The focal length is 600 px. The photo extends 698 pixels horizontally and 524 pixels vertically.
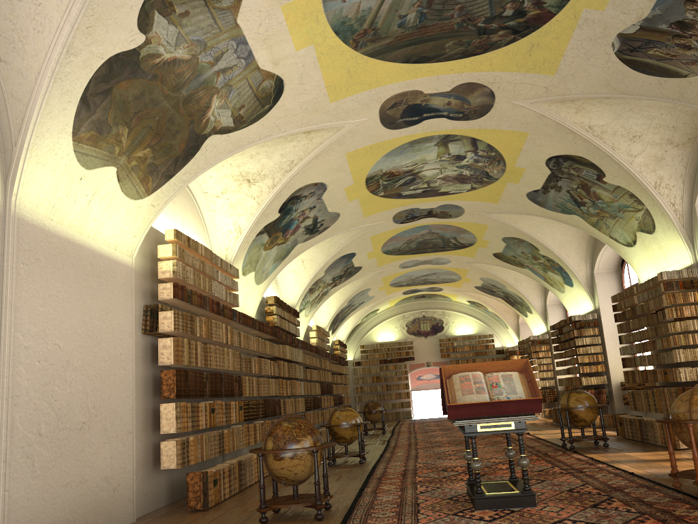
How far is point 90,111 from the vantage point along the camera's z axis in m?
7.80

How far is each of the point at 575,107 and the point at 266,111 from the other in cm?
634

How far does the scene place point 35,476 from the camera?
707 cm

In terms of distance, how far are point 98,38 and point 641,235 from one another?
44.3ft

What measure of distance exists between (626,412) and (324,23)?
1696 centimetres

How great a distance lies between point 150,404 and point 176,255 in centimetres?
262

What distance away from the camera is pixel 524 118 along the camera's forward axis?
43.1ft

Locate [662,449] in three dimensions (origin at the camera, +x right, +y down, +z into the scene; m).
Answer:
(6.78, 3.80, 13.06)

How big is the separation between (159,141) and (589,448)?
38.7ft

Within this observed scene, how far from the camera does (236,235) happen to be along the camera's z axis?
14.6 meters

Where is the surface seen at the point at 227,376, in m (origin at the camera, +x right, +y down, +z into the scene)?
(-2.58, 2.18, 12.80)

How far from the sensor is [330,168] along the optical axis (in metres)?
14.6

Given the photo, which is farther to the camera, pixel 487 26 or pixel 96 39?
pixel 487 26

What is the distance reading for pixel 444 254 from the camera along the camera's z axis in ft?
87.6

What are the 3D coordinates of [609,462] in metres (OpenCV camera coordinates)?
(5.04, 3.66, 11.72)

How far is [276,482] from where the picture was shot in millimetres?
9210

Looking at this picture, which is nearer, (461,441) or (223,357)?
(223,357)

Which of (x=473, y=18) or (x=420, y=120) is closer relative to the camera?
(x=473, y=18)

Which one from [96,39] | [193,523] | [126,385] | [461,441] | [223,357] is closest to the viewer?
[96,39]

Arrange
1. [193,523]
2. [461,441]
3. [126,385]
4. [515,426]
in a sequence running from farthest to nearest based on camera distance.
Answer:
1. [461,441]
2. [126,385]
3. [193,523]
4. [515,426]

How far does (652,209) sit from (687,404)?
726 centimetres

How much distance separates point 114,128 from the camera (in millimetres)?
8381

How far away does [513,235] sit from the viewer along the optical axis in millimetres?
21652
